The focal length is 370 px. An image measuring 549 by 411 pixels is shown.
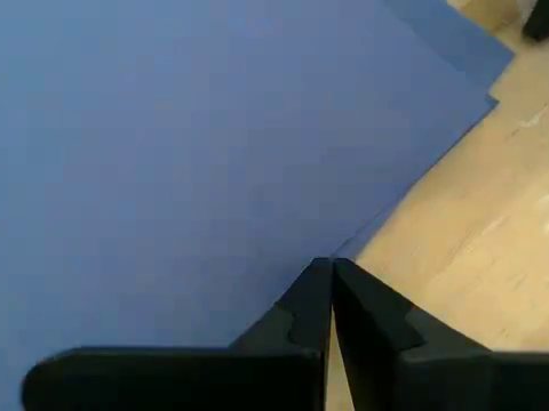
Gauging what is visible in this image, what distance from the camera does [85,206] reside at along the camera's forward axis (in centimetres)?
12.5

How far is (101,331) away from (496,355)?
0.389 feet

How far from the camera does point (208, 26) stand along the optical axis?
5.10 inches

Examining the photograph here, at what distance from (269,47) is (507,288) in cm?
11.3

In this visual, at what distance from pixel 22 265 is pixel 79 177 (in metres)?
0.034

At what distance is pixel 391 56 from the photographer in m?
0.127

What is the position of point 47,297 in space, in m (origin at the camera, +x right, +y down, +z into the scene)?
(-0.074, 0.030, 0.122)

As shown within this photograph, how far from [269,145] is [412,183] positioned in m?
0.049

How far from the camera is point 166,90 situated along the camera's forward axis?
128 mm

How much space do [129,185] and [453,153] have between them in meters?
0.110

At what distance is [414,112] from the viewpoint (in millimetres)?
124

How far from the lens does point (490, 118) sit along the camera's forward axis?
0.127 m

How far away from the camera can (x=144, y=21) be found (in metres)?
0.131

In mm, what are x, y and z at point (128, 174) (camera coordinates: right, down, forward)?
(-49, -10, 125)

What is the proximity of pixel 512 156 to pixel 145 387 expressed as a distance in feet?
0.441

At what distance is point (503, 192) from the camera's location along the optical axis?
12.3cm

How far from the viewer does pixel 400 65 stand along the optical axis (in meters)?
0.126

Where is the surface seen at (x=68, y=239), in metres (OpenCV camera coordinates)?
(-0.068, 0.011, 0.124)
